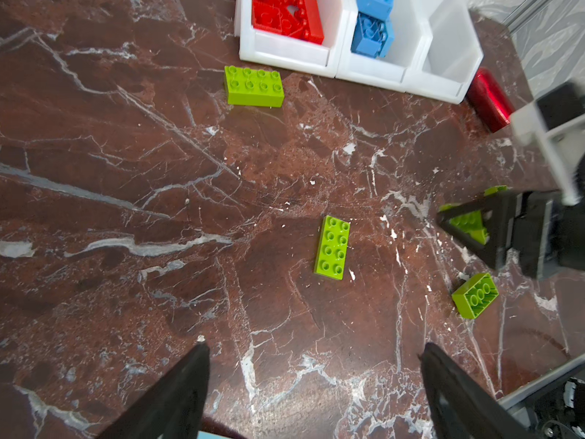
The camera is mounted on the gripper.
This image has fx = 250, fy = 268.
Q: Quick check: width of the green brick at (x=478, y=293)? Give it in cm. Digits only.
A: 4.3
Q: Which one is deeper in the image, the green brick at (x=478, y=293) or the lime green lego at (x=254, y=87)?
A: green brick
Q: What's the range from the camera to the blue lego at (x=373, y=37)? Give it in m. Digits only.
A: 0.347
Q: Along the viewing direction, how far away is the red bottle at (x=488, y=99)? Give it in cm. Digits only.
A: 44.9
